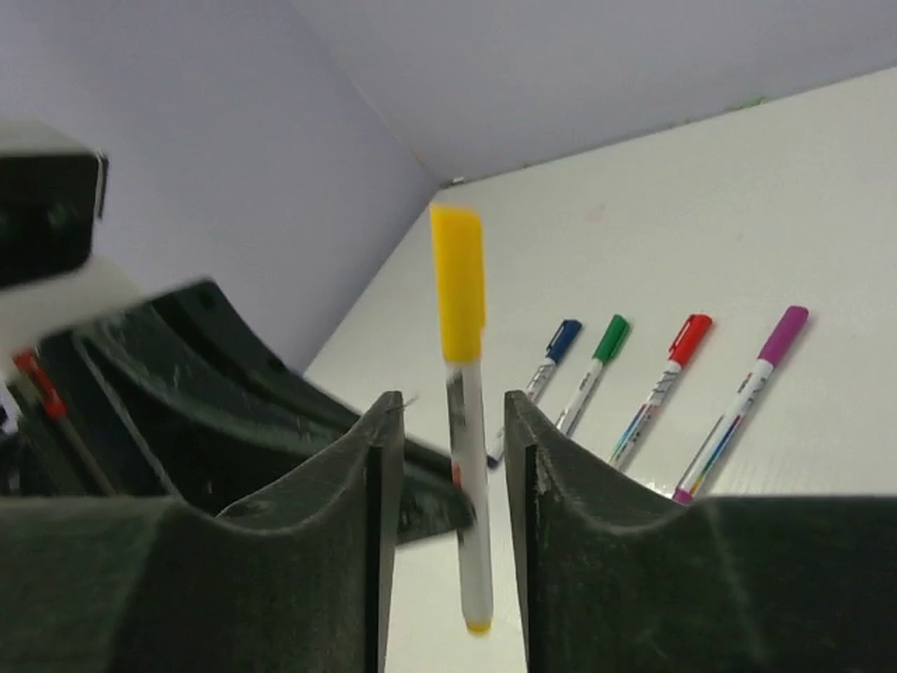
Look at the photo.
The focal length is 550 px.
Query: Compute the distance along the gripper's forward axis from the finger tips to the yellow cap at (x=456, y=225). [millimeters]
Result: 23 mm.
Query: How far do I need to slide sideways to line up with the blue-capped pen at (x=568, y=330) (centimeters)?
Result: 9.2 cm to the right.
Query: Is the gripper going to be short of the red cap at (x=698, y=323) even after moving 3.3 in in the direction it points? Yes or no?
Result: Yes.
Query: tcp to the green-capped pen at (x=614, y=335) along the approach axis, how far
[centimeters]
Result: 18.3 cm.
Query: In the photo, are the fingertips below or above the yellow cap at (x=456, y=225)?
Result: Below.
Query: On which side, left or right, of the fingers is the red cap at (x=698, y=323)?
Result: Right.
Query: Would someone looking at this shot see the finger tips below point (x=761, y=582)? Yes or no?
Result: No.
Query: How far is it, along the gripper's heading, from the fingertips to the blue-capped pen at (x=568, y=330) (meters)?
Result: 0.210 m.
